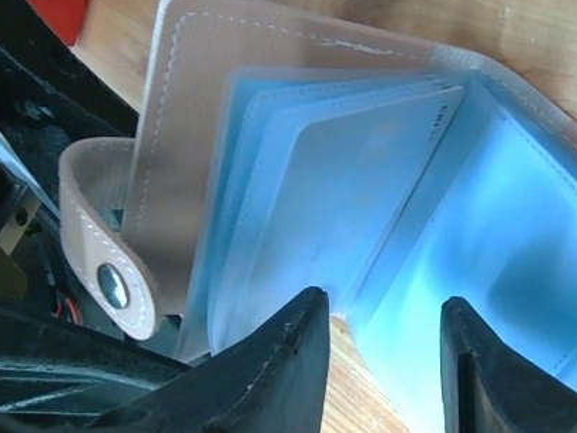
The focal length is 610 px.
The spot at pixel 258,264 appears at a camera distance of 5.5 inches.
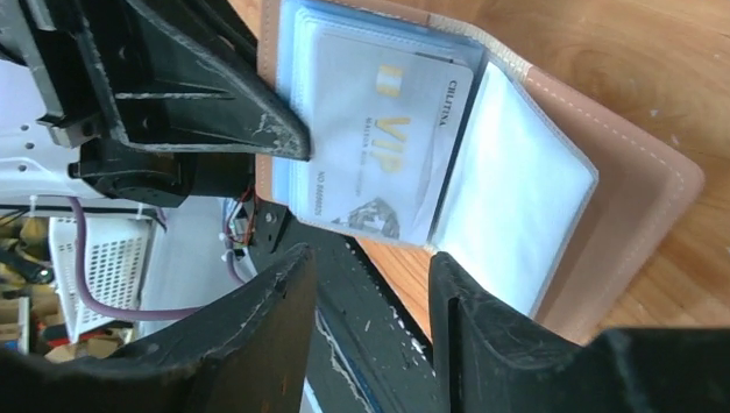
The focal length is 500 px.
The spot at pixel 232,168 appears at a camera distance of 18.8 inches.
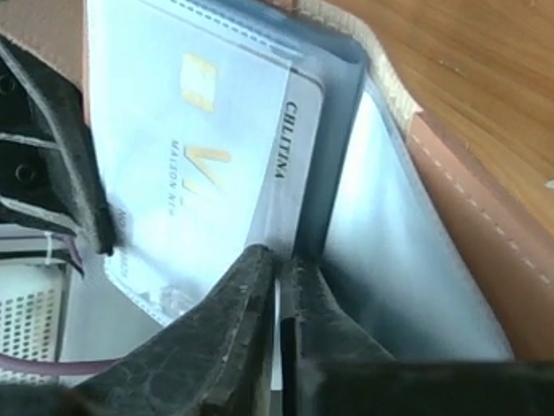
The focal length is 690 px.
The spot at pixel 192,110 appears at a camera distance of 5.8 inches.
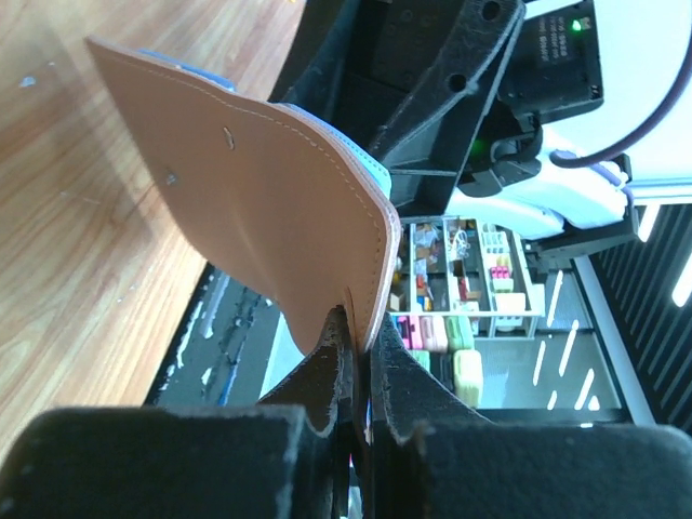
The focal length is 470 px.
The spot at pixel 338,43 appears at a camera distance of 8.2 inches.
